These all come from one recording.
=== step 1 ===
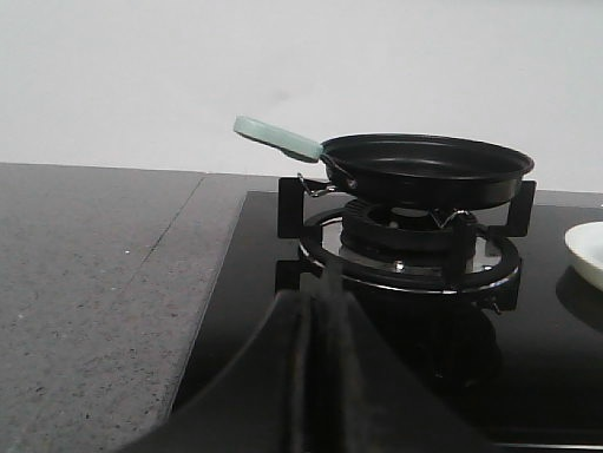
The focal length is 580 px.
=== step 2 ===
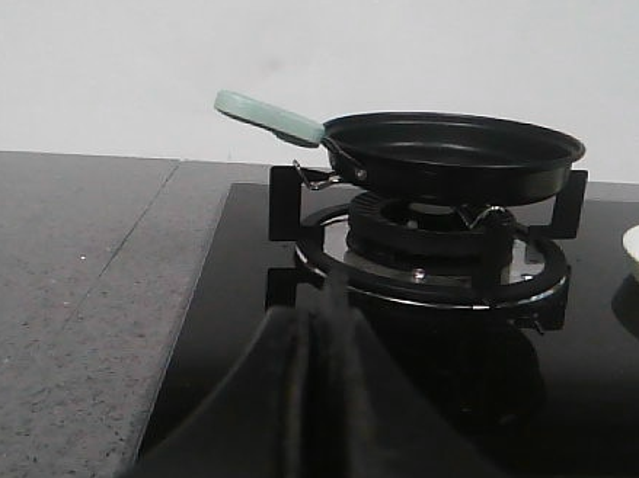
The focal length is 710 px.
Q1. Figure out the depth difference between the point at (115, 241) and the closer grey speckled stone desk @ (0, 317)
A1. Approximately 120 millimeters.

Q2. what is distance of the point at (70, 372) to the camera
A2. About 333 millimeters.

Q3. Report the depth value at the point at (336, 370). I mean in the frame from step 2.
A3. I'd estimate 101 millimeters.

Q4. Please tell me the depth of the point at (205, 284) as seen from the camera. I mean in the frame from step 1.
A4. Maybe 418 millimeters.

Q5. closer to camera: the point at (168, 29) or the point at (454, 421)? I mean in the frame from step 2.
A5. I'd say the point at (454, 421).

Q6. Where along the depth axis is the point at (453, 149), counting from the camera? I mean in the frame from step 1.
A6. It's about 510 millimeters away.

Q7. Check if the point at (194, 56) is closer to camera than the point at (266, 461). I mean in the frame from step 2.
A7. Nope

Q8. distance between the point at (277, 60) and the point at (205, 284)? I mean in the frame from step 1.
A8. My estimate is 369 millimeters.

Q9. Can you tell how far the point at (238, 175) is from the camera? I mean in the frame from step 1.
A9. Approximately 739 millimeters.

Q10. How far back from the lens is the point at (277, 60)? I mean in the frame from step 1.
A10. That's 694 millimeters.

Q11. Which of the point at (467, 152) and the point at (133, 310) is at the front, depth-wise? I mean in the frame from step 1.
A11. The point at (133, 310), I think.

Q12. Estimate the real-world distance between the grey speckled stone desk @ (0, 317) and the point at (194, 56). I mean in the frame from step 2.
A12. Straight line: 390 millimeters.

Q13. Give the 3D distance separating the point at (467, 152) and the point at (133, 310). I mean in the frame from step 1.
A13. Close to 307 millimeters.

